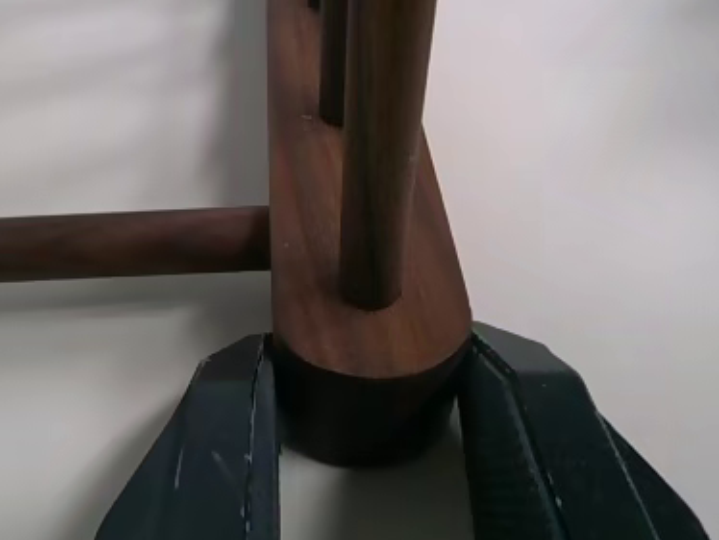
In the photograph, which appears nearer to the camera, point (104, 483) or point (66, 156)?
point (104, 483)

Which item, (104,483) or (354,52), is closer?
(354,52)

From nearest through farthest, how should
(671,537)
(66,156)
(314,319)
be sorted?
1. (671,537)
2. (314,319)
3. (66,156)

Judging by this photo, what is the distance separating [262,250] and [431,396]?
0.03m

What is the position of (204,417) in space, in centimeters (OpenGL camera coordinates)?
(-1.5, -1.5, -7.4)

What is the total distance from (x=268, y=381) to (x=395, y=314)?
16mm

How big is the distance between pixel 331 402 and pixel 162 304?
1.39 inches

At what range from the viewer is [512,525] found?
0.07 m

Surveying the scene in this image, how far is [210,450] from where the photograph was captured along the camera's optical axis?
0.07 metres

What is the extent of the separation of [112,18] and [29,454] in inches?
4.74

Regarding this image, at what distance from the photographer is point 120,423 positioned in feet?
0.34

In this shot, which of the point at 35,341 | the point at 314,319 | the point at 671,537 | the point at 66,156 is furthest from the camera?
the point at 66,156

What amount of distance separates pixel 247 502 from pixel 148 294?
0.170ft

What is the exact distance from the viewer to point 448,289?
91 mm

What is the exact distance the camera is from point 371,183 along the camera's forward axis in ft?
0.26

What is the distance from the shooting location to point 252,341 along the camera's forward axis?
9.0 cm

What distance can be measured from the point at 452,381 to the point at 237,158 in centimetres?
7.2

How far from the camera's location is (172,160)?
143mm

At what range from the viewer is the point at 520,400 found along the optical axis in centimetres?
7.6

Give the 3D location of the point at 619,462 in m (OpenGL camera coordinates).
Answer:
(0.024, -0.018, -0.071)

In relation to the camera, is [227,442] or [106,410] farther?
[106,410]

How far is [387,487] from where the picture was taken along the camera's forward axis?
0.322 feet

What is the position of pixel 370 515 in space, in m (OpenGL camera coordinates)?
(0.001, -0.031, -0.096)
